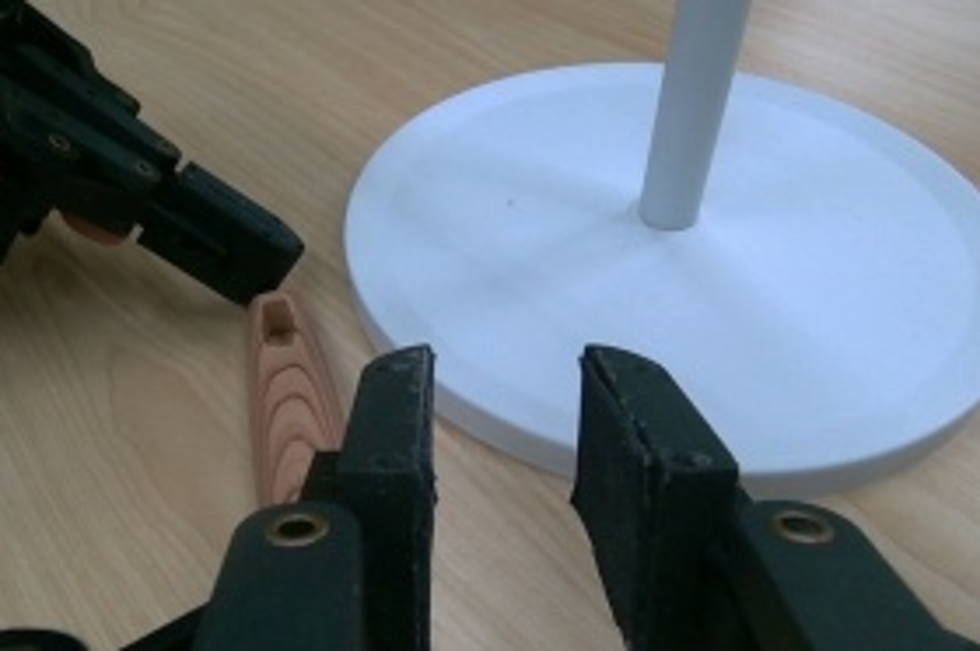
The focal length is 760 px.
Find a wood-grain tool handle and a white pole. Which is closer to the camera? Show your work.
Wood-grain tool handle: at (292, 393), depth ≈ 18.9 cm
White pole: at (684, 117), depth ≈ 21.4 cm
Depths: 18.9 < 21.4
Answer: wood-grain tool handle
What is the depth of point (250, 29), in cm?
37.2
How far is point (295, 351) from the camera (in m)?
0.201
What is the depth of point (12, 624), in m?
0.165
